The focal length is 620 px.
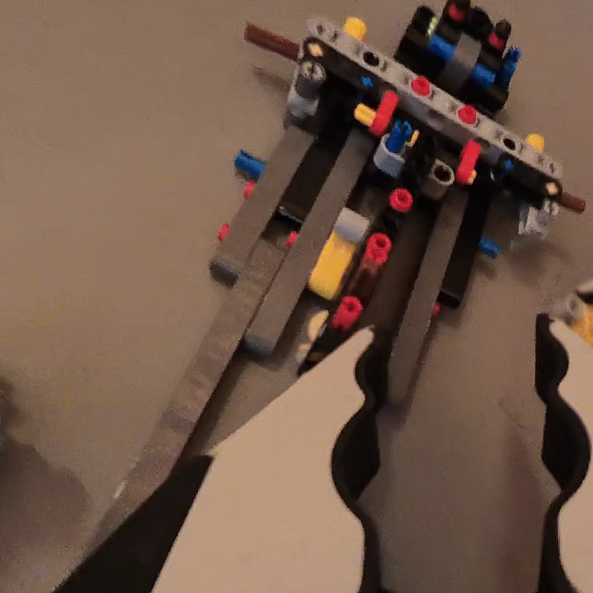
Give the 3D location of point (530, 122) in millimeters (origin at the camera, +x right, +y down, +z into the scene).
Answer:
(97, -70, 246)

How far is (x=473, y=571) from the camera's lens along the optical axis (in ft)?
0.531

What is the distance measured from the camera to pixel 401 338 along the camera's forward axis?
0.176 metres

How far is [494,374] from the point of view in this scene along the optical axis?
0.628 ft

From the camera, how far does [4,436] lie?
0.152m

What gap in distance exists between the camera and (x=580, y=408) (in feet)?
0.305

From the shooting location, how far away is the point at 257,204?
7.28 inches

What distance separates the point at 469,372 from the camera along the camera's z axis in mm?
189

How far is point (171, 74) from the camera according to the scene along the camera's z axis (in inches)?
8.01

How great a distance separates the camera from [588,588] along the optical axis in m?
0.061
